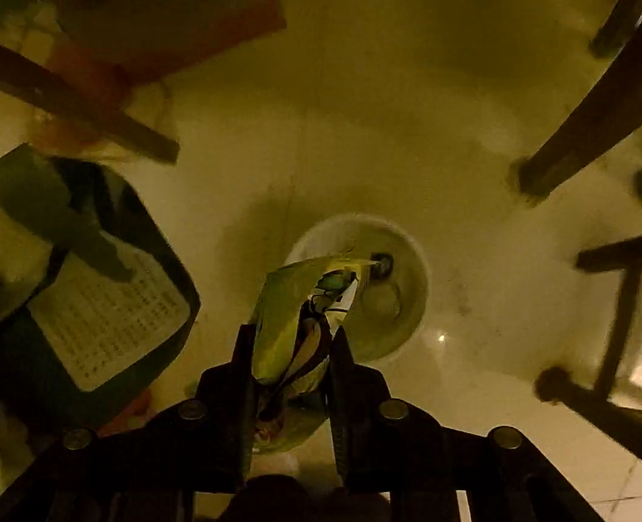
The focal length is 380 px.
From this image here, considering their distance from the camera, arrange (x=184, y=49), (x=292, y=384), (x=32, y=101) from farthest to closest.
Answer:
(x=184, y=49) → (x=32, y=101) → (x=292, y=384)

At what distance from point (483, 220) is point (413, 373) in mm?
264

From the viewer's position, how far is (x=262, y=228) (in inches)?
25.08

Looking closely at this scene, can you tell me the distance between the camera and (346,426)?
0.077 m

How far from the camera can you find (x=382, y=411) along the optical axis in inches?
3.06

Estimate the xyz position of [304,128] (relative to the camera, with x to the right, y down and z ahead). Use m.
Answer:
(-0.027, -0.233, 0.633)

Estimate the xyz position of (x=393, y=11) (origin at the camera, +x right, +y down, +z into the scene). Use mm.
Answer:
(154, -485, 613)

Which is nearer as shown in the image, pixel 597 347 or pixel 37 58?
pixel 597 347

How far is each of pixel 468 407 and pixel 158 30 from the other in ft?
2.840

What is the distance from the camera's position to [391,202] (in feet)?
1.940

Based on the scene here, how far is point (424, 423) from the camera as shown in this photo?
0.074m

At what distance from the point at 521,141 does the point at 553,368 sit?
376mm

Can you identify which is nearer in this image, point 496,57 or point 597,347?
point 597,347

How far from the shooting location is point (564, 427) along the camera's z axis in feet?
1.641

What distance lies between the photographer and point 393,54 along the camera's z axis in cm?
60.7

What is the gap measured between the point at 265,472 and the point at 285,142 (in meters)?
0.572

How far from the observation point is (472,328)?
1.795 ft

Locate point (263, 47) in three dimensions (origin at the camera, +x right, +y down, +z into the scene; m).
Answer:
(-0.109, -0.433, 0.666)

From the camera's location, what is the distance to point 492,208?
55.3 cm

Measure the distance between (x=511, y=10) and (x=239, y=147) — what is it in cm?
62.7

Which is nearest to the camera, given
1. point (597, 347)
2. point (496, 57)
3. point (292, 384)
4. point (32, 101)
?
point (292, 384)

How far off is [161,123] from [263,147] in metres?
0.254

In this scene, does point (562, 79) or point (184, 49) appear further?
point (184, 49)
